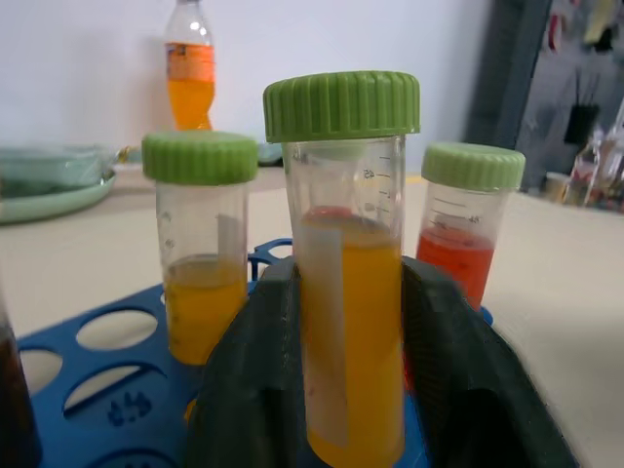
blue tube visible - False
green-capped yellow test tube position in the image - (x=351, y=323)
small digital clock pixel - No small digital clock in view
